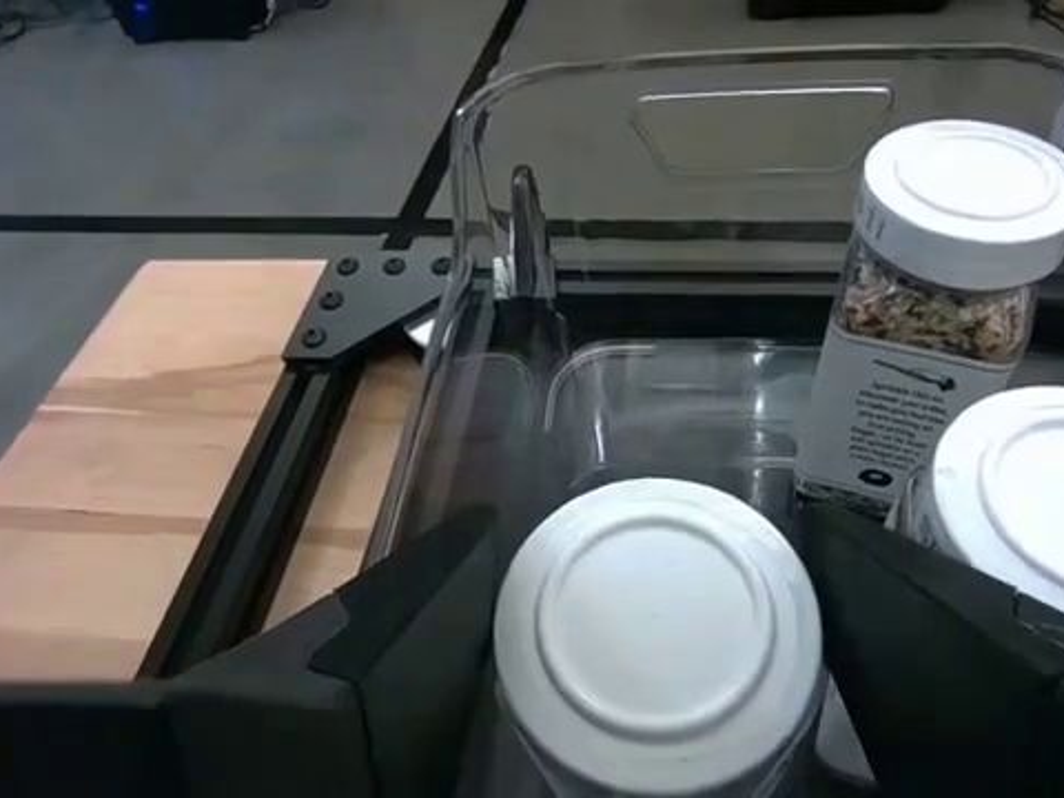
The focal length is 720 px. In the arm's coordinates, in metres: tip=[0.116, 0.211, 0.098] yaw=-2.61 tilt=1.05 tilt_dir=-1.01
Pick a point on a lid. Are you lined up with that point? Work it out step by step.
Lid: pixel (535, 663)
Where the gripper would land if it went straight down: (653, 530)
Error right in the image ≈ -0.015 m
Error up in the image ≈ -0.025 m
Image right, in the arm's axes = (cos(yaw), sin(yaw)) = (cos(-2.61), sin(-2.61)) = (-0.862, -0.507)
Image up, in the arm's axes = (-sin(yaw), cos(yaw)) = (0.507, -0.862)
Move = error right · image right + error up · image up = -0.015 · (-0.862, -0.507) + (-0.025) · (0.507, -0.862) = (0.000, 0.029) m
Goal = tip + move = (0.116, 0.211) + (0.000, 0.029) = (0.116, 0.240) m
Distance to move = √(0.000² + 0.029²) = 0.029 m
Lined up (within 0.02 m)? 0.029 ≥ 0.02, so no
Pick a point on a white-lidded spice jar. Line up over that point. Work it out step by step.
White-lidded spice jar: pixel (661, 632)
Where the gripper would land if it went straight down: (653, 530)
Error right in the image ≈ 0.000 m
Error up in the image ≈ -0.022 m
Image right, in the arm's axes = (cos(yaw), sin(yaw)) = (cos(-2.61), sin(-2.61)) = (-0.862, -0.507)
Image up, in the arm's axes = (-sin(yaw), cos(yaw)) = (0.507, -0.862)
Move = error right · image right + error up · image up = 0.000 · (-0.862, -0.507) + (-0.022) · (0.507, -0.862) = (-0.011, 0.019) m
Goal = tip + move = (0.116, 0.211) + (-0.011, 0.019) = (0.105, 0.230) m
Distance to move = √((-0.011)² + 0.019²) = 0.022 m
Lined up before moving (within 0.02 m)? 0.022 ≥ 0.02, so no
